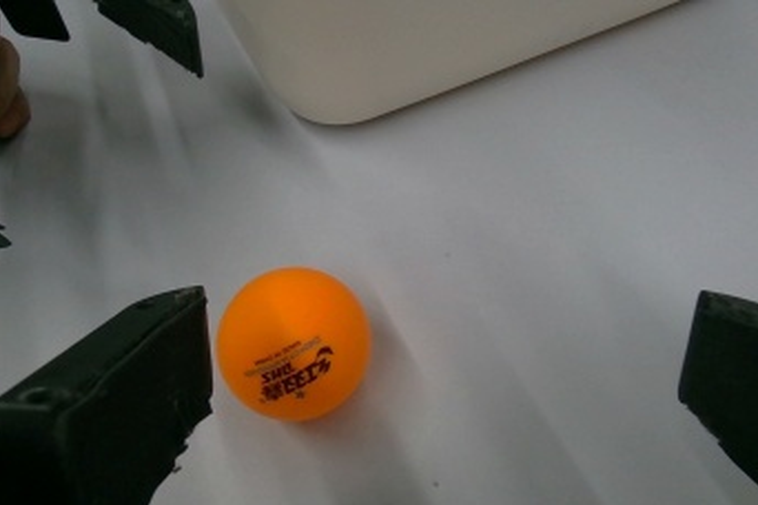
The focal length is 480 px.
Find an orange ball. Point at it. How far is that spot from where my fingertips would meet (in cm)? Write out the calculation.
Where the fingertips would meet: at (434, 293), depth ≈ 11.2 cm
Orange ball: at (293, 335), depth ≈ 11.1 cm
Forward = object depth − fingertip depth = 11.1 − 11.2 = -0.1 cm
Right of the fingertips ≈ -3.2 cm
Down from the fingertips ≈ 1.0 cm
Total distance = √(forward² + right² + down²) = √((-0.1)² + (-3.2)² + 1.0²) = 3.4 cm
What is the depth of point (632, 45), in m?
0.227
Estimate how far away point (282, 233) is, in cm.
17.8
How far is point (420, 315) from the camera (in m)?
0.155
